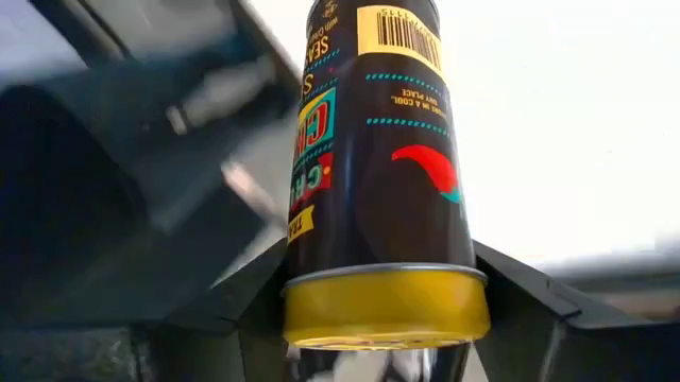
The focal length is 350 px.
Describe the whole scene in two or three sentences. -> A dark cylindrical container with a yellow end is held upside down between black gripper jaws. Its label has colourful lettering, a barcode and a red chili pepper picture. The background is blurry, with dark shapes on the left and a bright white area on the right.
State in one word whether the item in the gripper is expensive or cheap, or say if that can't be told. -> Unknown
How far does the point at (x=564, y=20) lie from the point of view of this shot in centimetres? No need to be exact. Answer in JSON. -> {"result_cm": 21}
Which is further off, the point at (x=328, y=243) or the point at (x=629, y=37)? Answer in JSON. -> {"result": "point at (x=629, y=37)"}
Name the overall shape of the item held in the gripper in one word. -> Cylinder
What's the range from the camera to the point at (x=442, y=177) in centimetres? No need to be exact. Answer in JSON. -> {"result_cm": 8}
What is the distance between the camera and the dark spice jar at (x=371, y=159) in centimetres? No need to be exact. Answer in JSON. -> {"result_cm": 8}
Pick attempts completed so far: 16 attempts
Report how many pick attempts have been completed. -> 16 attempts
